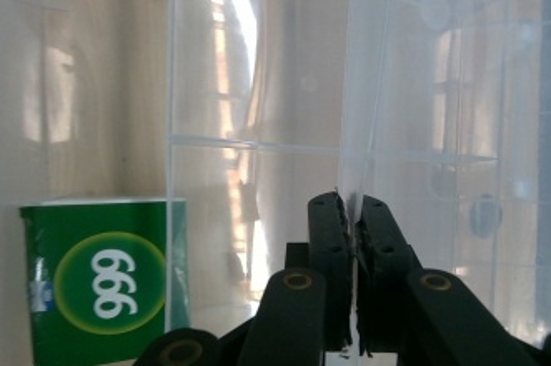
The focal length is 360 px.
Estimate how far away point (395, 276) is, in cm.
7.8
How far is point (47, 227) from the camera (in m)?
0.177
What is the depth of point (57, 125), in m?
0.237
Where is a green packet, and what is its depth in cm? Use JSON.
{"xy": [95, 238], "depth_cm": 18.4}
